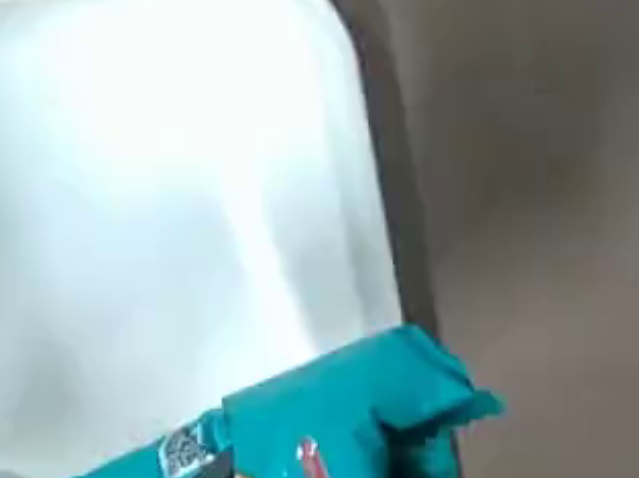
Prompt: Tell me the distance from the camera to the spot at pixel x=477, y=397. Give it in inches.
Response: 5.6 inches

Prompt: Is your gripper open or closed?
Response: I can't tell, because no gripper fingers are clearly visible in the photo.

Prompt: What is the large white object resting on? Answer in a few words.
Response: A brownish-grey surface

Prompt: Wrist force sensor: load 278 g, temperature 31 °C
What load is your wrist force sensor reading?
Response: My wrist force sensor is reading a load of 278 g.

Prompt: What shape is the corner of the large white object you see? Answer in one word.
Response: Rounded

